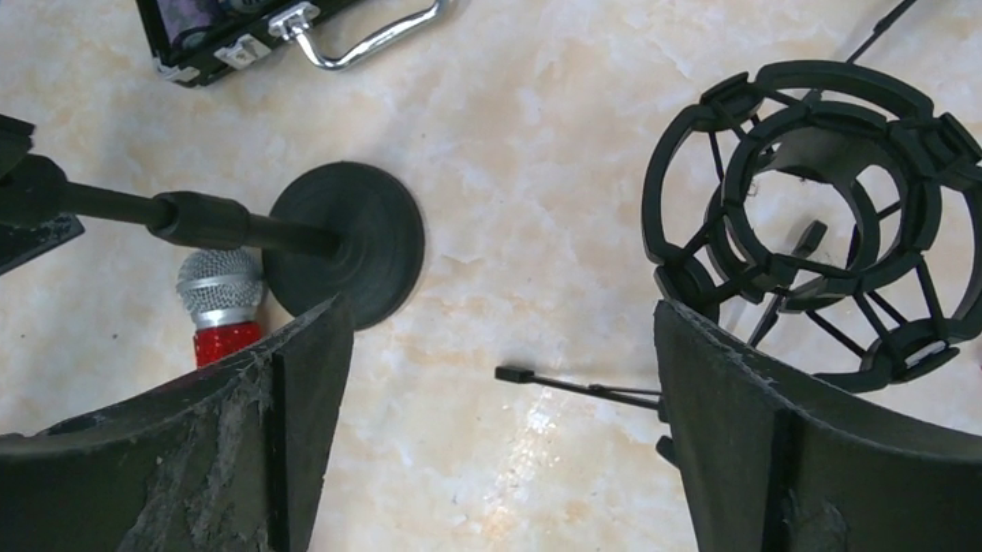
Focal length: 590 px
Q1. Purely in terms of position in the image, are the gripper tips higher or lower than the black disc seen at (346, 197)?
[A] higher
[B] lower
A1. [B] lower

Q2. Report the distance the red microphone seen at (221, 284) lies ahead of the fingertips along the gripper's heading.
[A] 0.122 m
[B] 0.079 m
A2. [A] 0.122 m

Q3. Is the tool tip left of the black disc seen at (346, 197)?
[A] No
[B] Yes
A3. [A] No

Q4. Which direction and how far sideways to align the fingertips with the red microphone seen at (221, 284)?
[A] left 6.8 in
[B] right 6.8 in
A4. [A] left 6.8 in

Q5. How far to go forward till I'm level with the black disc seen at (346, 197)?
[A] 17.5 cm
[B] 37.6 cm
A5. [A] 17.5 cm

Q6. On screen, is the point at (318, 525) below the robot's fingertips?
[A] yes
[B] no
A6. [A] yes

